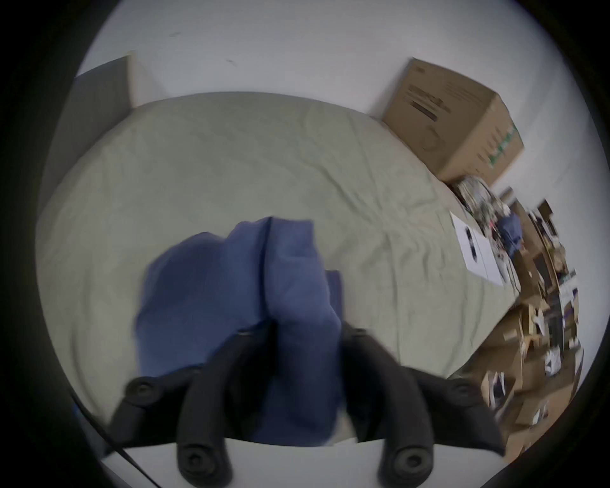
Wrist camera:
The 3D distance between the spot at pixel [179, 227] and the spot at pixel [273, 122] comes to 43 cm.
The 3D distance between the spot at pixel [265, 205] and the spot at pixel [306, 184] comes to 10 cm.
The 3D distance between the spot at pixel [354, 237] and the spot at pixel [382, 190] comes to 18 cm.
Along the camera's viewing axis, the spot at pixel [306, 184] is 32 cm out.
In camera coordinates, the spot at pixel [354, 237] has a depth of 28 cm.
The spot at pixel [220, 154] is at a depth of 32 cm.
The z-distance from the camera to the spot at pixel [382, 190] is 38 cm.
